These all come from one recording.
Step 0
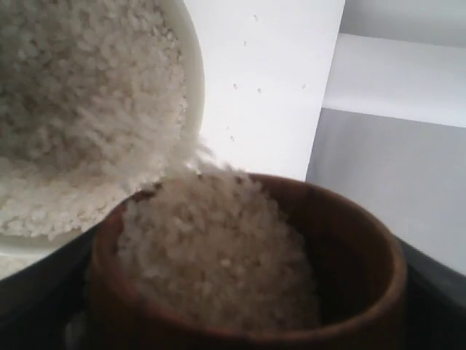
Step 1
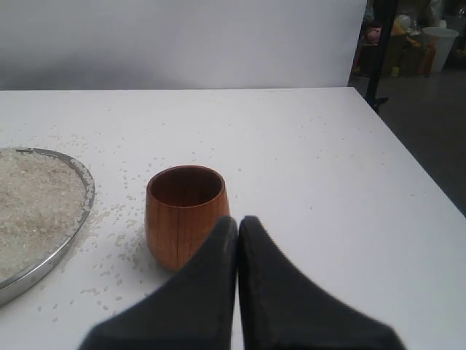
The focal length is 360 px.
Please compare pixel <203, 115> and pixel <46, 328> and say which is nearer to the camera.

pixel <46, 328>

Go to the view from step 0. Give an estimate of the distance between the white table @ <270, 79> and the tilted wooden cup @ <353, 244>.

about 229mm

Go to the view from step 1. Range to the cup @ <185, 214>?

about 285mm

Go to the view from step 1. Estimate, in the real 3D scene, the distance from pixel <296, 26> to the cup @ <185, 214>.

about 490mm

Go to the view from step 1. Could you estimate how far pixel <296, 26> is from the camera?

about 654mm

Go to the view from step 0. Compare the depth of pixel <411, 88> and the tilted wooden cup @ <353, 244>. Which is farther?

pixel <411, 88>

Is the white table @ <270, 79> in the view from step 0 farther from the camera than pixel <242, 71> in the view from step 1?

no

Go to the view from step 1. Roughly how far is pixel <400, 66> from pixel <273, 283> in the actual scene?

about 3589mm

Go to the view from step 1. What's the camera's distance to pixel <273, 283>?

about 78mm

